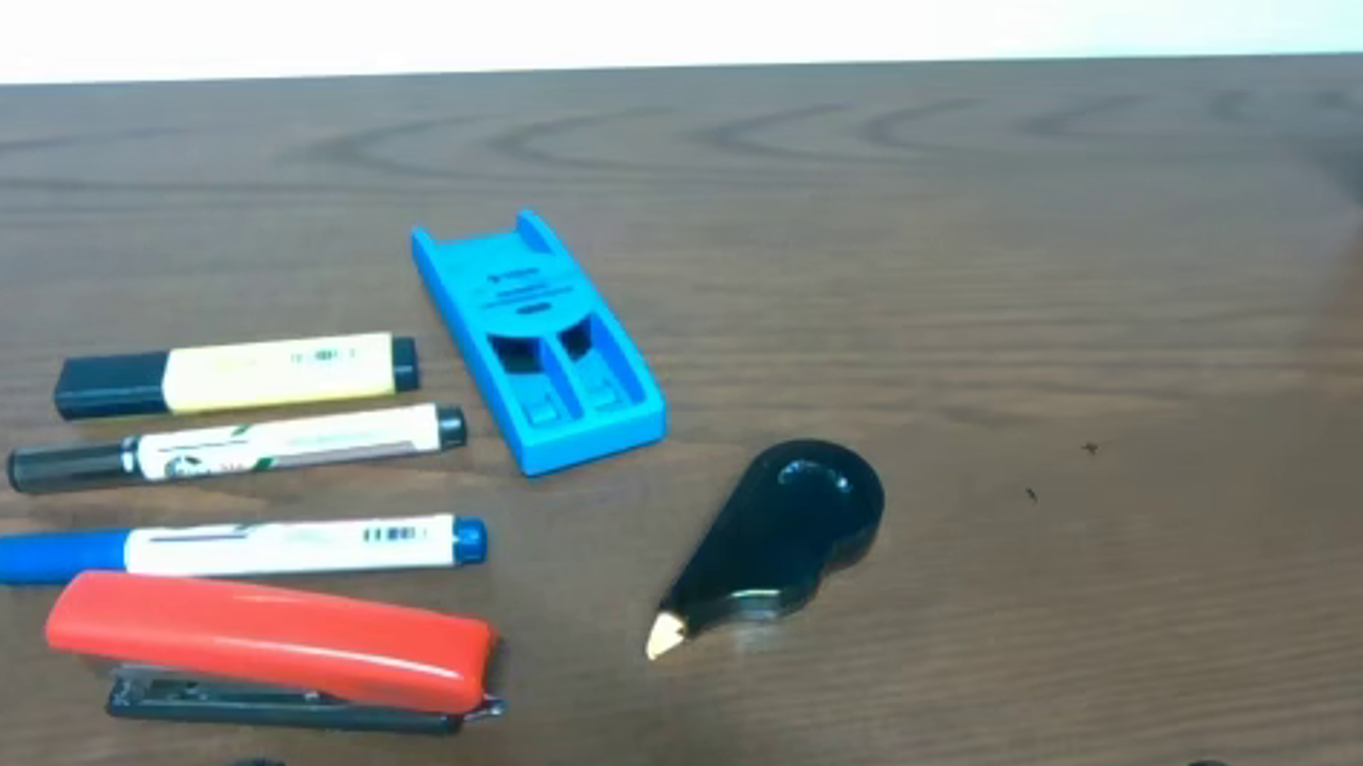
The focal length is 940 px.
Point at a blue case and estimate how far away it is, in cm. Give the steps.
Pixel: (548, 349)
Opposite edges: (472, 368), (602, 301)
Apparent span = √((602 − 472)² + (368 − 301)²) = 146 px
Real span ≈ 5.4 cm
Distance = focal length × real span ÷ apparent span = 940 × 5.4 ÷ 146 = 34.8 cm
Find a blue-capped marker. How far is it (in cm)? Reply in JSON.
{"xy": [220, 551], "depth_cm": 27.0}
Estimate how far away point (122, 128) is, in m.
0.48
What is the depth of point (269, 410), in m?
0.33
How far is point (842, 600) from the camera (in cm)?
28.8
